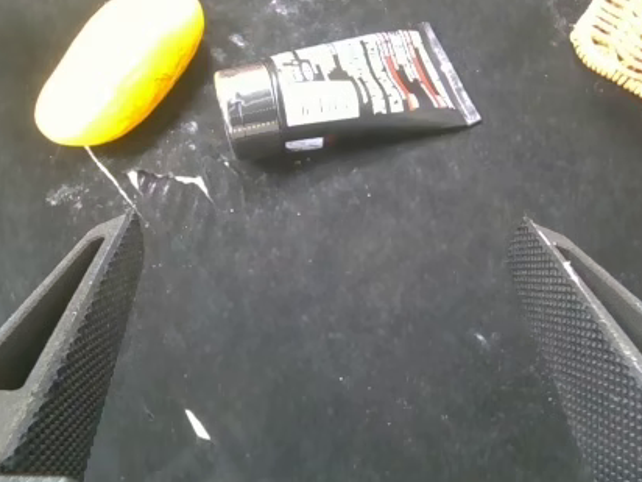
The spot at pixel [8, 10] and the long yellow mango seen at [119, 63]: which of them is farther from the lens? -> the spot at pixel [8, 10]
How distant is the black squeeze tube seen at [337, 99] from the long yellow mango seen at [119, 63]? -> 12.9 centimeters
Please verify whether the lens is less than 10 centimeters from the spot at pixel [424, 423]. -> no
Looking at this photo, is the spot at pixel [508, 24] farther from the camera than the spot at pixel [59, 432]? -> yes
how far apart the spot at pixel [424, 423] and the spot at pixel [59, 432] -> 17.2 centimeters
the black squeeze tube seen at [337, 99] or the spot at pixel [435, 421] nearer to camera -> the spot at pixel [435, 421]
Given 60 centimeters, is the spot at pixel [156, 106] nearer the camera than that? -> yes
